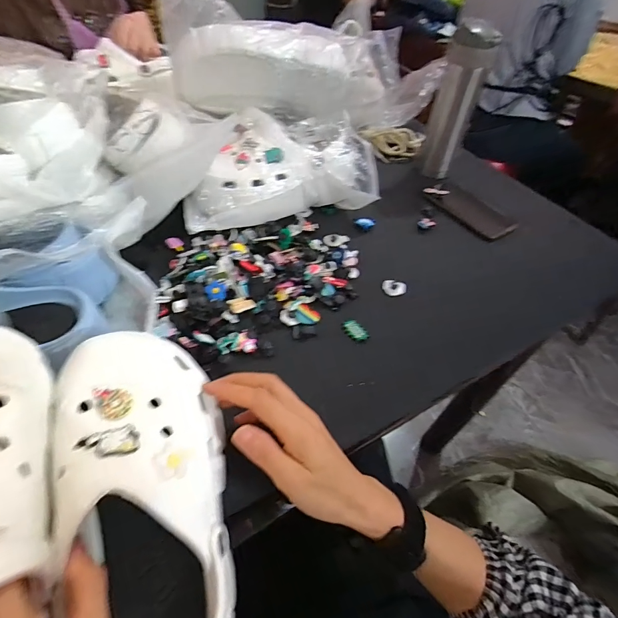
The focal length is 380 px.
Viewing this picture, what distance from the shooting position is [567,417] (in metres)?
1.304

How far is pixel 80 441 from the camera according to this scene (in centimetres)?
25.0

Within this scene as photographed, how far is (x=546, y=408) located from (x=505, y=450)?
15.65 inches

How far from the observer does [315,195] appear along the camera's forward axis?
1.838 ft

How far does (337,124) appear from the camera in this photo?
1.867 ft

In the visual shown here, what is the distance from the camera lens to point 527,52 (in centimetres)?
105.3

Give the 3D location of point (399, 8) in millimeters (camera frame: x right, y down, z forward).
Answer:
(436, -1442, 1815)

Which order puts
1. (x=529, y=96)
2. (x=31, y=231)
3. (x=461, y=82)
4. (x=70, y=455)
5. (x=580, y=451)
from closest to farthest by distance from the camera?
(x=70, y=455)
(x=31, y=231)
(x=461, y=82)
(x=529, y=96)
(x=580, y=451)

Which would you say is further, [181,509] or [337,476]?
[337,476]

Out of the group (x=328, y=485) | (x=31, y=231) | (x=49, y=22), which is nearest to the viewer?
(x=328, y=485)

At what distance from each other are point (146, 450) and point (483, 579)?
0.915 feet

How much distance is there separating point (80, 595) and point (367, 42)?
726 millimetres

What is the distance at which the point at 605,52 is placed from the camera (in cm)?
155.0

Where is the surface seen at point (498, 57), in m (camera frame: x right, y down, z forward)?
(0.559, -0.742, 1.117)

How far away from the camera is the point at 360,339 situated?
43.5 cm

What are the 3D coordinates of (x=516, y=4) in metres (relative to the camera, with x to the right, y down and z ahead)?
(0.570, -0.835, 1.040)

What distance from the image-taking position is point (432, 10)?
64.05 inches

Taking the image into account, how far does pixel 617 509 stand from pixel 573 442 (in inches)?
25.44

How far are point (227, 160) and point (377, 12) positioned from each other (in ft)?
6.717

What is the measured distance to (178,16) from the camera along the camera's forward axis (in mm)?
518

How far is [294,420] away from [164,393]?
0.100 m

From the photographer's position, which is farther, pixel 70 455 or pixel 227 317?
pixel 227 317
